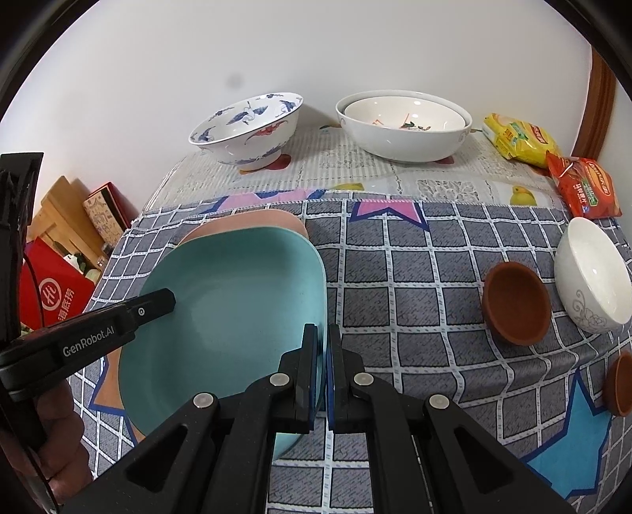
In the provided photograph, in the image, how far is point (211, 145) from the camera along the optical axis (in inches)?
10.15

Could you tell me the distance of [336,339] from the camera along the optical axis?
102 millimetres

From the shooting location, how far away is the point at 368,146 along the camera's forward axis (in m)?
0.276

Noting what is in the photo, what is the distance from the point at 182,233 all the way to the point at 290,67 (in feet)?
1.076

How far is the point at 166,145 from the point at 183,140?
2.05 inches

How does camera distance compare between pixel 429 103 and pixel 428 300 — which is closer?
pixel 428 300

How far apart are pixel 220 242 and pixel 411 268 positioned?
0.159m

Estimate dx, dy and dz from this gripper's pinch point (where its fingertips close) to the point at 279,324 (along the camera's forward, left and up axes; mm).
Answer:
(19, 27, 3)

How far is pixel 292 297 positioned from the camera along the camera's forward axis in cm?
15.3

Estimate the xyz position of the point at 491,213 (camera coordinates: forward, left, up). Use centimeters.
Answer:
(22.5, -19.6, 6.4)

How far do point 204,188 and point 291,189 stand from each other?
0.512 feet

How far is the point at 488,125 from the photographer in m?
0.305

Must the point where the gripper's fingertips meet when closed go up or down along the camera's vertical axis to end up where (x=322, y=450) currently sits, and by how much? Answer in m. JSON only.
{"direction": "down", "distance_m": 0.086}

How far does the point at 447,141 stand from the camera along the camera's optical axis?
0.229m

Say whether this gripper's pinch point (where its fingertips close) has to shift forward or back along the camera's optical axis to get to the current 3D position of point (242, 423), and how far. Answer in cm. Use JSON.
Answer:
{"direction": "back", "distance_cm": 7.5}

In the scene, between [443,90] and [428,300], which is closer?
[428,300]

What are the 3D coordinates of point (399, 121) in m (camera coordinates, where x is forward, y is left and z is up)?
(0.340, -0.133, 0.248)

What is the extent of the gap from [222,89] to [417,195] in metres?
0.394

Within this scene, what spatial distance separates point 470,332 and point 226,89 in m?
0.513

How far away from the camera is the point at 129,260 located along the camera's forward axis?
0.873 feet

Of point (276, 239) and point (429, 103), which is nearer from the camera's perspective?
point (276, 239)

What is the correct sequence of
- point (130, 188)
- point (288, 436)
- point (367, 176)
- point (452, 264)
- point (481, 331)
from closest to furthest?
point (288, 436)
point (481, 331)
point (452, 264)
point (367, 176)
point (130, 188)

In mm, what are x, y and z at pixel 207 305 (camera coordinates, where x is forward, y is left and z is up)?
(166, 84, -27)

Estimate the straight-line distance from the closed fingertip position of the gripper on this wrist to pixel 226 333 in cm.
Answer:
7.0

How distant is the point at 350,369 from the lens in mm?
84

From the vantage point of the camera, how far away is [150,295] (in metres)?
0.136

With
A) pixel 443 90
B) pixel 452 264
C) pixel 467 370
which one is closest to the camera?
pixel 467 370
